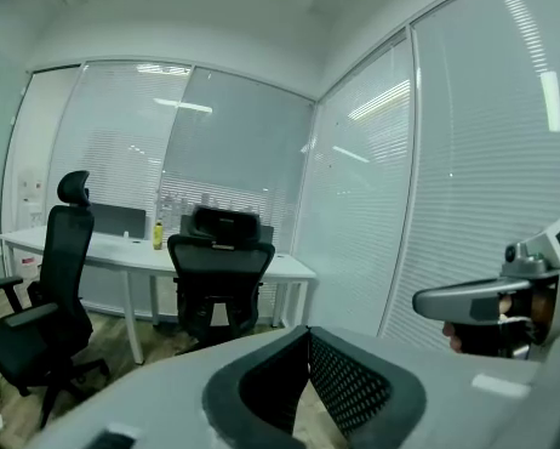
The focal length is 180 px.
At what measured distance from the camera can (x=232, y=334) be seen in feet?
3.297

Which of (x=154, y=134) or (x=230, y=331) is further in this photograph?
(x=154, y=134)

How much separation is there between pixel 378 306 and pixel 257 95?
77.27 inches

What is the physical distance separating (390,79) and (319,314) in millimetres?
1575

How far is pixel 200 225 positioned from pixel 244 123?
119.4cm

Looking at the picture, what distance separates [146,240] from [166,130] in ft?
3.101

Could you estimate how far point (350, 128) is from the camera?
3.687ft

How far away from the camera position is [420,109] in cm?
62.0

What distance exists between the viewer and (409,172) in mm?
667

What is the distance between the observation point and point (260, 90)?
5.218 feet

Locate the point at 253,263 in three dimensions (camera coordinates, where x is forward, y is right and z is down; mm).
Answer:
(948, -139, 205)

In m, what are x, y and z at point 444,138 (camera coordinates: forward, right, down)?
(0.514, 0.624, -0.354)

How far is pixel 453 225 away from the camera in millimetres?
461

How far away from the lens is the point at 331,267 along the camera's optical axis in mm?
1121

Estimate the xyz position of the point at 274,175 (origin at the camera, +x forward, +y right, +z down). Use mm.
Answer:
(1708, -56, -461)

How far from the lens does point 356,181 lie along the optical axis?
3.299 ft

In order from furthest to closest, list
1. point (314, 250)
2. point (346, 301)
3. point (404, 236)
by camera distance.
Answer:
1. point (314, 250)
2. point (346, 301)
3. point (404, 236)

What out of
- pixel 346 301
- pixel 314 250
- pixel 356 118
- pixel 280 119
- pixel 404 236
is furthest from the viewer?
pixel 280 119

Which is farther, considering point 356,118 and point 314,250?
point 314,250

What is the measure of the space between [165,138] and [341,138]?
143.8 cm

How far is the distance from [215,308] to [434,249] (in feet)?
3.583

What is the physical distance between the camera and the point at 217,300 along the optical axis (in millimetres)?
953

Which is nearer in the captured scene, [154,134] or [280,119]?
[154,134]
